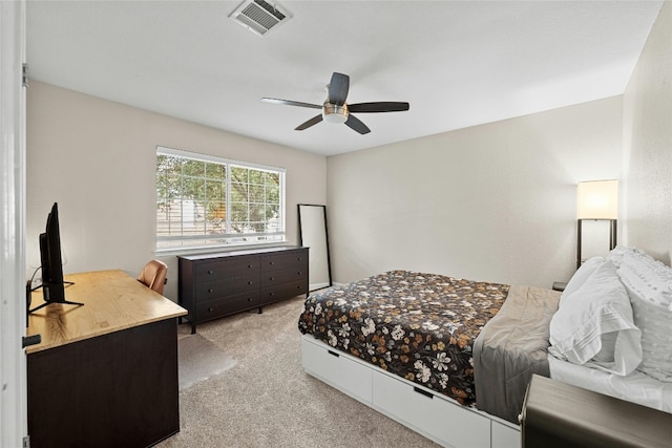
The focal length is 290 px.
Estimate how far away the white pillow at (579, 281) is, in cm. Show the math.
Edge pixels: (604, 257), (560, 302)
Actual span ≈ 41.5 cm
Apparent span = √((604 − 560)² + (302 − 257)²) = 63 px
Depth = focal length × actual span / apparent span = 290 × 41.5 / 63 = 191.0 cm
